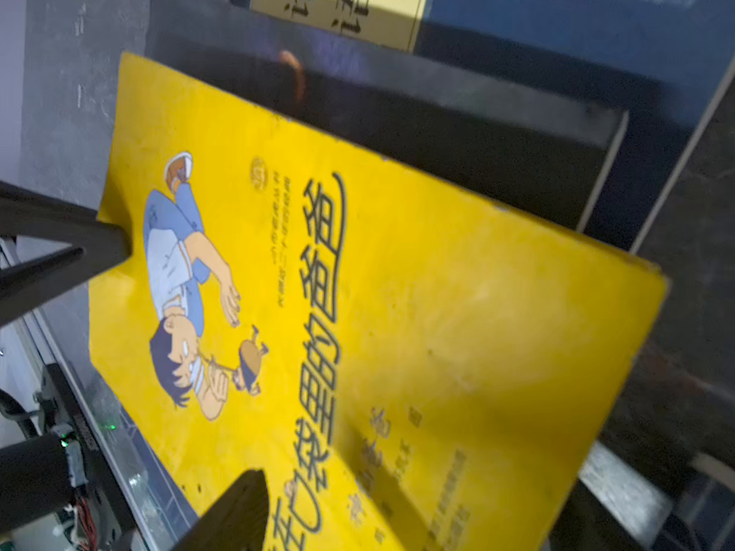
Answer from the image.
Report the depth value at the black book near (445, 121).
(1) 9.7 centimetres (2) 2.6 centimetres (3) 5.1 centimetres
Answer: 1
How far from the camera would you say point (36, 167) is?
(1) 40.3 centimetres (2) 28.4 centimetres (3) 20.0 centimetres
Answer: 1
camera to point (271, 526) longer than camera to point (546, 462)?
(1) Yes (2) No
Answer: 1
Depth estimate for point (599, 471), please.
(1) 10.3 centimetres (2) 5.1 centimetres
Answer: 1
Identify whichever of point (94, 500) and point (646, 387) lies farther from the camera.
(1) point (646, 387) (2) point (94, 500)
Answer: 2
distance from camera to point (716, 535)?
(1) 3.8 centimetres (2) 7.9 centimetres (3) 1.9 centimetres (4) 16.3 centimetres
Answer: 2
